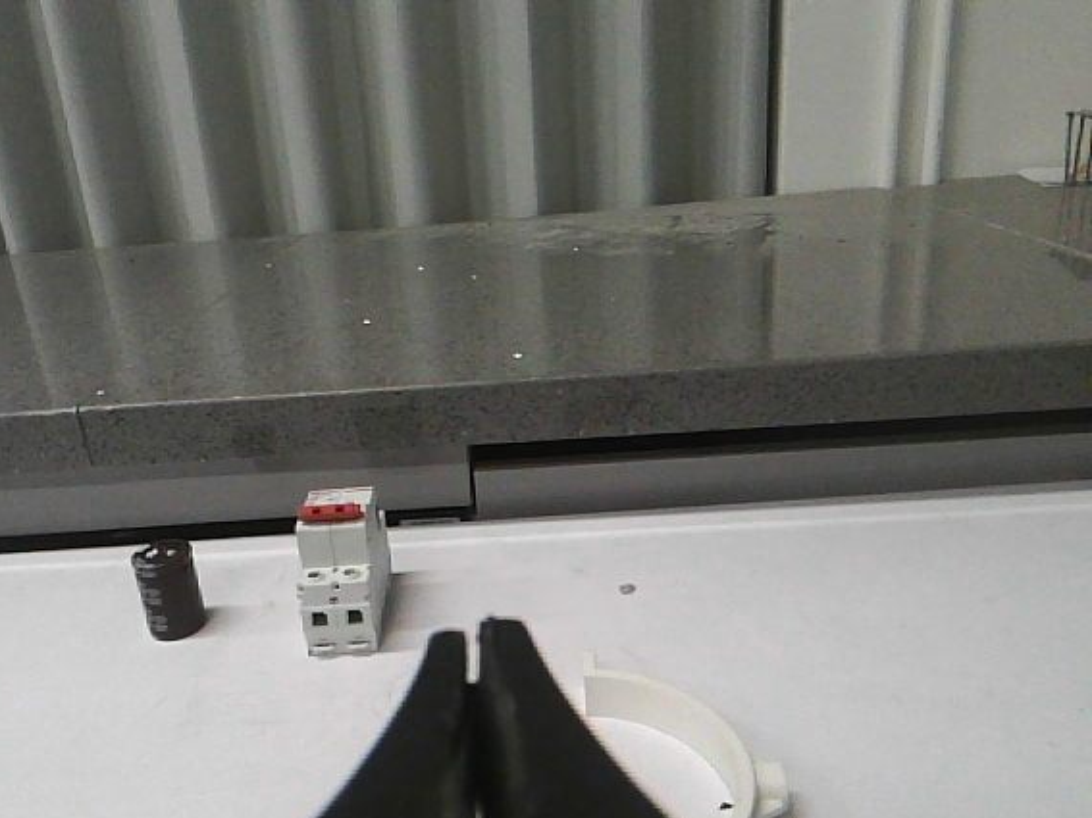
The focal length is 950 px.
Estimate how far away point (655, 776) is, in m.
0.384
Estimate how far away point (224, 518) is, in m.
0.605
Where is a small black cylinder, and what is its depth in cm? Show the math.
Pixel: (164, 572)
Edges: (158, 541), (180, 637)
Apparent span = √((180 - 158)² + (637 - 541)²) = 98 px
Physical span ≈ 5.3 cm
Distance = focal length × physical span / apparent span = 950 × 5.3 / 98 = 51.4 cm
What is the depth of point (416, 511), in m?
0.612
